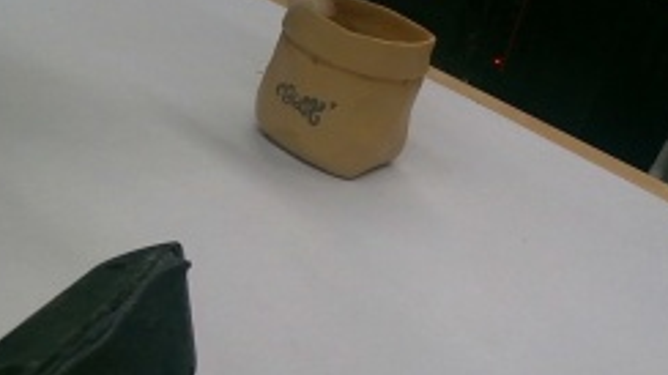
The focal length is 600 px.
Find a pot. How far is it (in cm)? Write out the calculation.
Location: (338, 102)
Edge pixels: (274, 50), (426, 75)
Apparent size = sqrt((426 - 274)**2 + (75 - 50)**2) = 154 px
Real size ~ 7.9 cm
Distance from the camera = focal length * real size / apparent size = 600 * 7.9 / 154 = 30.8 cm
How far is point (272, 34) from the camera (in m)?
0.50
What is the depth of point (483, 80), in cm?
201.3
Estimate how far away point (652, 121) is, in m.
1.63
